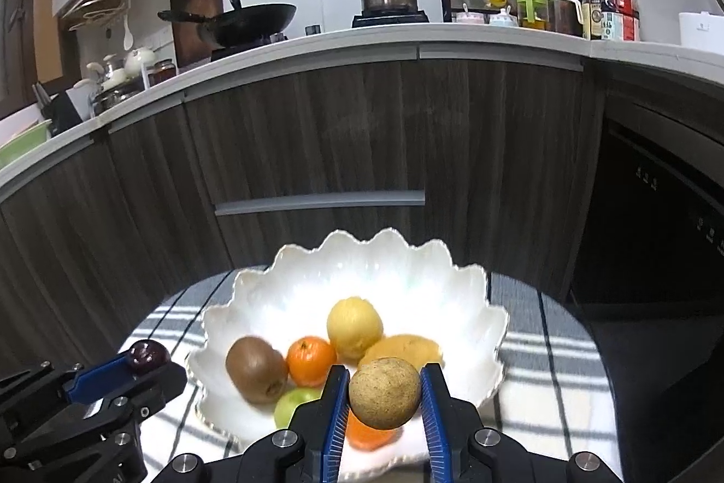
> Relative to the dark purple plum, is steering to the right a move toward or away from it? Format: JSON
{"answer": "away from"}
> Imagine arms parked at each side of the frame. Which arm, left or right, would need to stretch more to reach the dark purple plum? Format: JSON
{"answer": "right"}
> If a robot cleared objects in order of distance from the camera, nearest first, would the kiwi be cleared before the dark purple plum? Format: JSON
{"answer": "no"}
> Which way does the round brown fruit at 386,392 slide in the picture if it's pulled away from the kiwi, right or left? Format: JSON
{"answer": "right"}
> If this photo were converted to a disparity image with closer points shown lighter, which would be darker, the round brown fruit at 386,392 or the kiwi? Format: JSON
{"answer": "the kiwi"}
